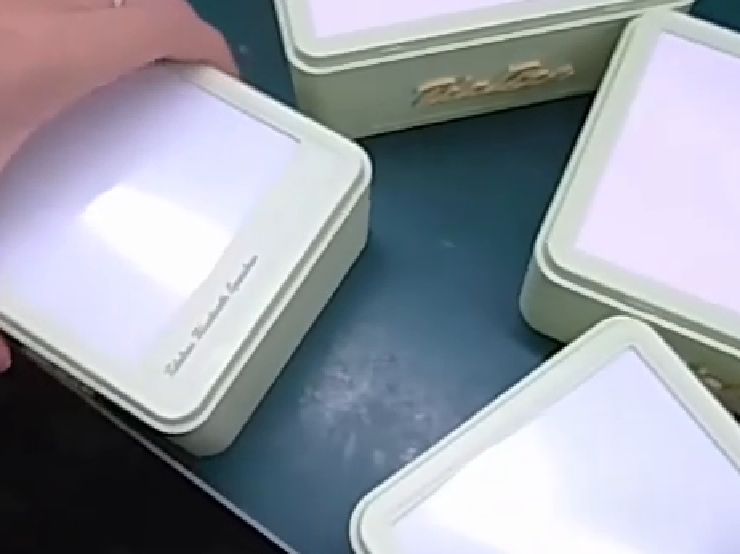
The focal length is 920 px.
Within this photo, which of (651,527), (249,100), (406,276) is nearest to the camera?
(651,527)

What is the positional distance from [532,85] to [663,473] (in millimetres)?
147

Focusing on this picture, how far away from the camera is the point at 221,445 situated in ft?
0.987

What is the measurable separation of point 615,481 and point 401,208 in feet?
0.416

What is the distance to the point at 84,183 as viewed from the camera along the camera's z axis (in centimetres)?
27.3

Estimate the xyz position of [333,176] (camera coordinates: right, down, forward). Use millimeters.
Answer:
(-11, -30, 279)

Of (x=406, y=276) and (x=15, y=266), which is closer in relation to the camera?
(x=15, y=266)

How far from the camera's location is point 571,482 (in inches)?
9.82

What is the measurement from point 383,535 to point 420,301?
0.328ft

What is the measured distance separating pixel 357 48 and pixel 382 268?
7.6 cm

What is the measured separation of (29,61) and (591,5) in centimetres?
17.8

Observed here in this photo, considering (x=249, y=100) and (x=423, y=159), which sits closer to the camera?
(x=249, y=100)

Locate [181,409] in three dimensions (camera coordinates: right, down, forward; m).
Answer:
(-0.052, 0.036, 0.255)

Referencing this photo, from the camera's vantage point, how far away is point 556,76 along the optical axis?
1.076 ft

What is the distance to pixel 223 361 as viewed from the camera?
26.1 centimetres

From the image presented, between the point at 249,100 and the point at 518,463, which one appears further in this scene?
the point at 249,100

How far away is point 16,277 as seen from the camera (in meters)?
0.265

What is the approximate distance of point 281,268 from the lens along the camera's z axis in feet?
0.885

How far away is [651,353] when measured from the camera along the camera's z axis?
25.8cm

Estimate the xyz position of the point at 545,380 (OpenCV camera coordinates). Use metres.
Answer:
(0.049, 0.029, 0.257)

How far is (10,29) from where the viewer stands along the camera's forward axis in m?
0.249

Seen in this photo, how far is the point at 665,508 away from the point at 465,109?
0.156 metres

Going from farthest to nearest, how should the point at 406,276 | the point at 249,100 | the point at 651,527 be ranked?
the point at 406,276
the point at 249,100
the point at 651,527
